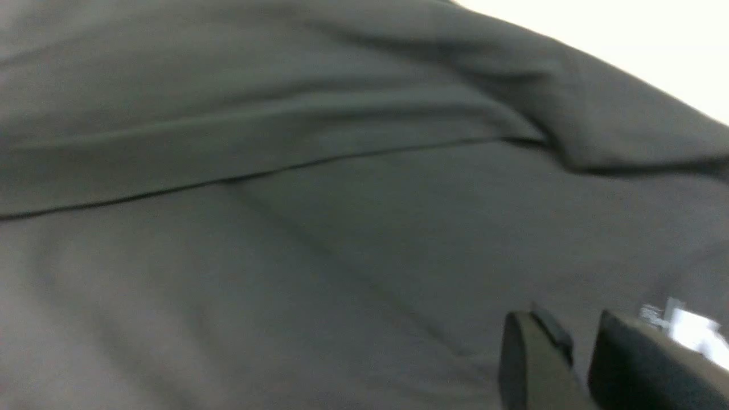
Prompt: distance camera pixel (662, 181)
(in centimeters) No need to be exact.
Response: 31

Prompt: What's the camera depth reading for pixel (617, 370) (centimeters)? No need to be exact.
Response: 10

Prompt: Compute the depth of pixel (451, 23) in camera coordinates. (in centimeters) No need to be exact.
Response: 37

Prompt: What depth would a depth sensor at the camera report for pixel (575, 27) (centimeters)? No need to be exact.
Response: 36

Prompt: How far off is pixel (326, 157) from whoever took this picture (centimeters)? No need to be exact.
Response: 34

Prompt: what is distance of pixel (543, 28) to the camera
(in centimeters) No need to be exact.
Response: 36

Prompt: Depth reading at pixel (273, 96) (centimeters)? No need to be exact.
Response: 36

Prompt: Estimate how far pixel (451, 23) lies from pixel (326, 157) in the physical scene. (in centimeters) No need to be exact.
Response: 13

